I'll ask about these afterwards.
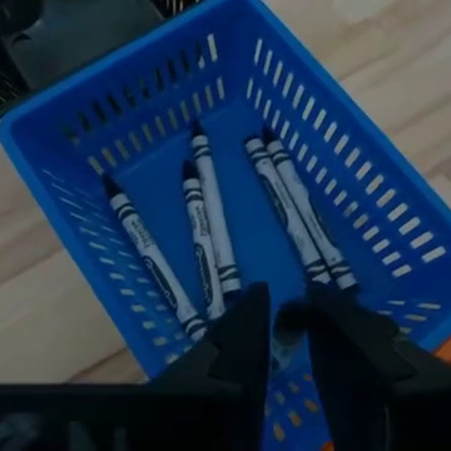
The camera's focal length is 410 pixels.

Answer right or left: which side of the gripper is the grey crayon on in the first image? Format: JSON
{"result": "right"}
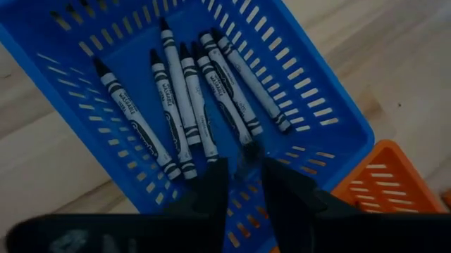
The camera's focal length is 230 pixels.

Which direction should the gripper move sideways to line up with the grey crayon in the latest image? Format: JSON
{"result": "left"}
